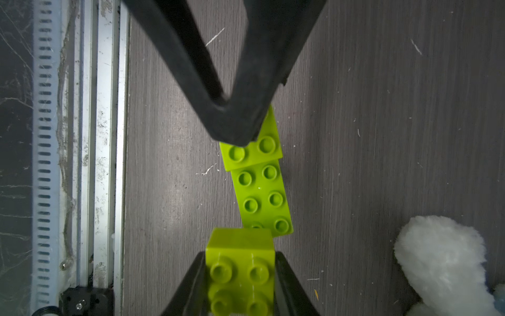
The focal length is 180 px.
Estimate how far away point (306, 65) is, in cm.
22.9
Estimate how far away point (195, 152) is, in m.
0.241
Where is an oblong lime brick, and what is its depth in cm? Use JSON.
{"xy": [262, 197], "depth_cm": 10.9}
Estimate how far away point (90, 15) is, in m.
0.240
